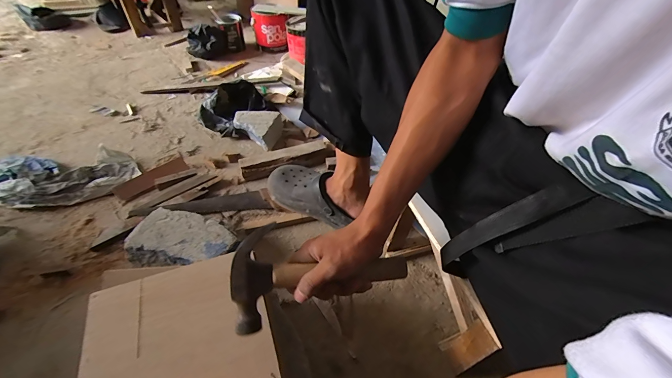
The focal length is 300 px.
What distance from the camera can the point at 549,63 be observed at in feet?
0.735

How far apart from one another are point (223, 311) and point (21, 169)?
2.351 feet

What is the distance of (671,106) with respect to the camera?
0.161m

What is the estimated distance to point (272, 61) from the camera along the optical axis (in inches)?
50.83

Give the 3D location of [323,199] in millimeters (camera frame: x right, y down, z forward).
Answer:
(-28, 23, 658)

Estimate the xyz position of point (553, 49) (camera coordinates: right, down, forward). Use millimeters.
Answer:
(157, -100, 216)

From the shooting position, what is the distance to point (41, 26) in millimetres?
1364

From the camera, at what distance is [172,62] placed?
1.194 metres

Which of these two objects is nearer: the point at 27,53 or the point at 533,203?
the point at 533,203

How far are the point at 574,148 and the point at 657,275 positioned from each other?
110mm

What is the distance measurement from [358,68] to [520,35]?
0.244 metres

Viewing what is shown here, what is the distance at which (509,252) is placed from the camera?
31.4 centimetres

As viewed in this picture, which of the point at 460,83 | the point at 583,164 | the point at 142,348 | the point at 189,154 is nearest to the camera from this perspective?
the point at 583,164

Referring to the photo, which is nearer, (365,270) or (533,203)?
(533,203)

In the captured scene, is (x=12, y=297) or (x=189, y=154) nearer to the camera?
(x=12, y=297)

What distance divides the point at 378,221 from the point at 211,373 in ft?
0.895

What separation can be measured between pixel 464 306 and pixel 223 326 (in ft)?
1.288

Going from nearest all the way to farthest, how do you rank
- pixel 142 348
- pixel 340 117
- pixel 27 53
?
pixel 142 348 → pixel 340 117 → pixel 27 53

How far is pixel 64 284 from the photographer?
59.4 cm

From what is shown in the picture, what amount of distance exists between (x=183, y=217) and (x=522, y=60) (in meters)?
0.633

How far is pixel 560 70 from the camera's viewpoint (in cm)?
22.0

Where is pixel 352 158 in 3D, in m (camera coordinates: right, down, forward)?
(0.034, -0.063, 0.615)

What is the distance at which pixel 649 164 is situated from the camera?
176 mm
